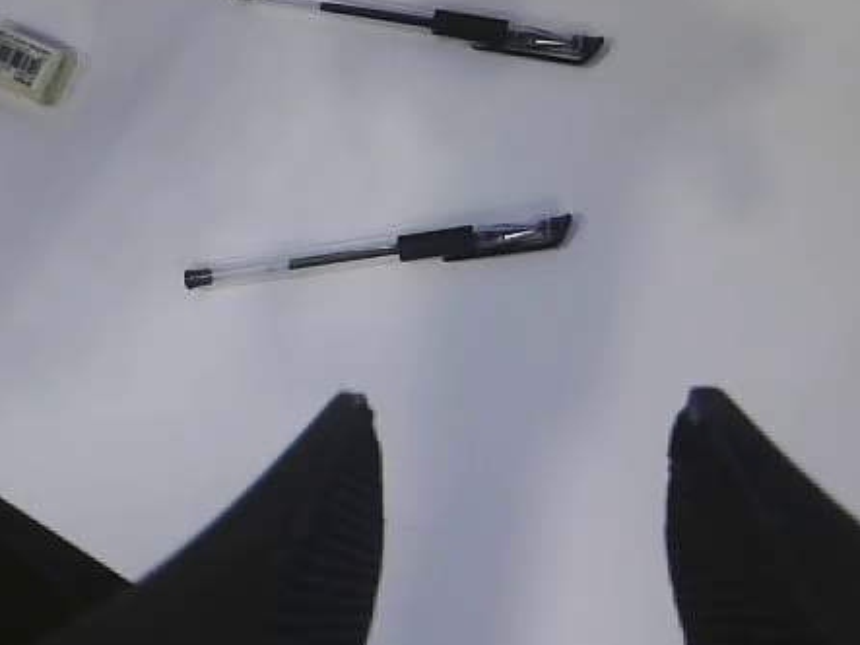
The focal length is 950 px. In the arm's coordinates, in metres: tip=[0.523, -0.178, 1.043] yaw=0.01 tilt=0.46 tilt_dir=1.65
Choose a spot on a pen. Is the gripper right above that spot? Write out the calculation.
Pen: at (490, 32)
Where the gripper would land: (532, 301)
Gap right in the picture ≈ -0.016 m
Gap up in the picture ≈ 0.107 m
Picture right, in the arm's axes = (cos(yaw), sin(yaw)) = (cos(0.01), sin(0.01)) = (1.000, 0.010)
Picture up, in the arm's axes = (-sin(yaw), cos(yaw)) = (-0.010, 1.000)
Move = gap right × picture right + gap up × picture up = -0.016 × (1.000, 0.010) + 0.107 × (-0.010, 1.000) = (-0.017, 0.107) m
New position = tip + move = (0.523, -0.178) + (-0.017, 0.107) = (0.506, -0.071) m
Distance to move = √((-0.017)² + 0.107²) = 0.108 m
Lined up (within 0.02 m)? 0.108 ≥ 0.02, so no
